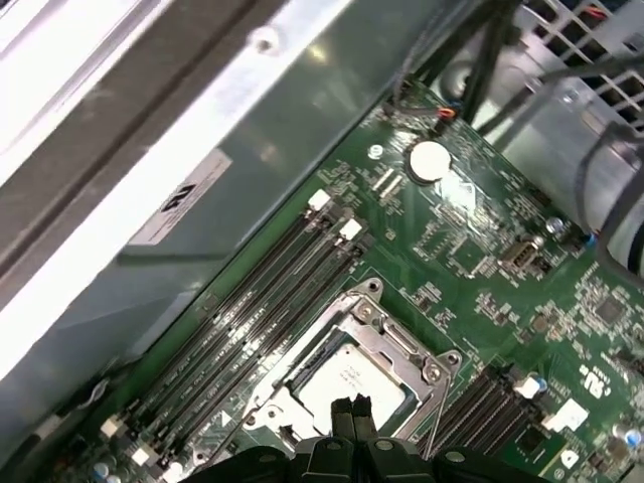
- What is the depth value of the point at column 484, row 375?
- roughly 8.0 in
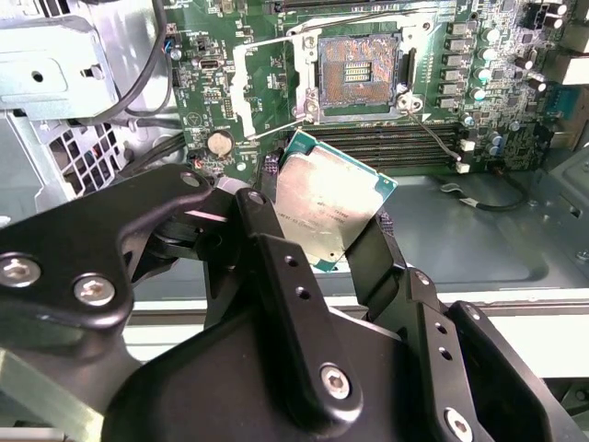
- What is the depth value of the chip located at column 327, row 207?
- roughly 5.9 in
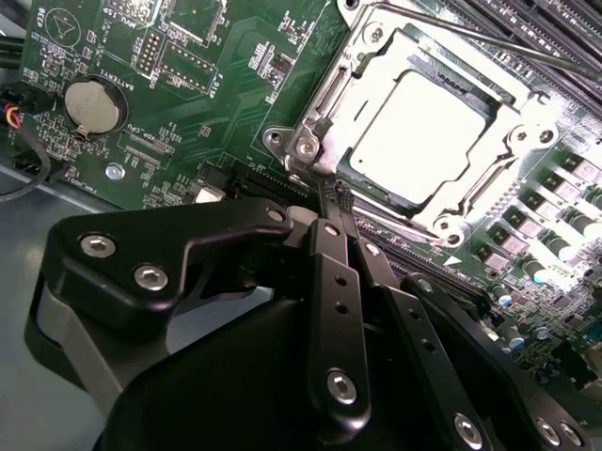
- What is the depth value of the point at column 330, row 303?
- roughly 3.3 in
